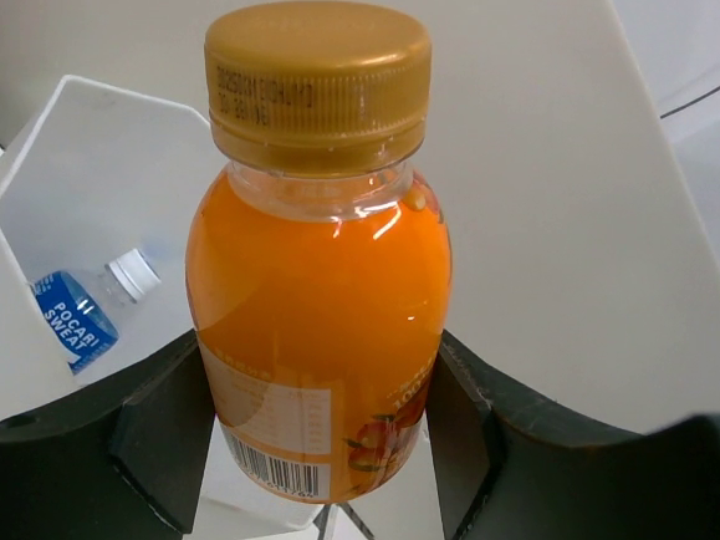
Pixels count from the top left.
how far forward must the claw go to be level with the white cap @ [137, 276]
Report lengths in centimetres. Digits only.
13.3
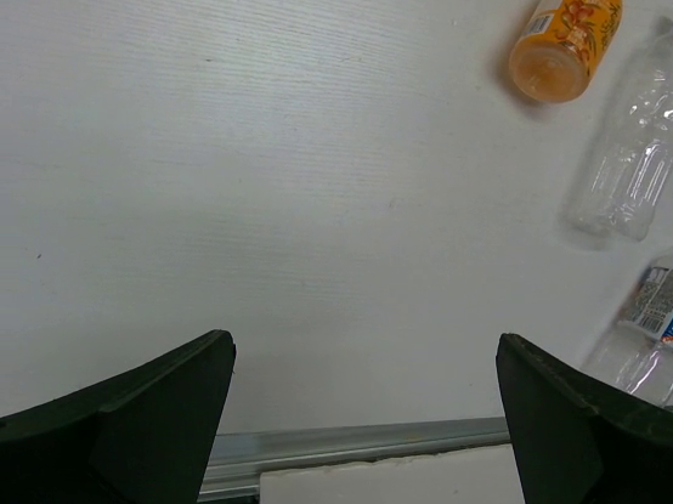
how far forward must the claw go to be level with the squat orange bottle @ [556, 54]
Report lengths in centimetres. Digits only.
26.5
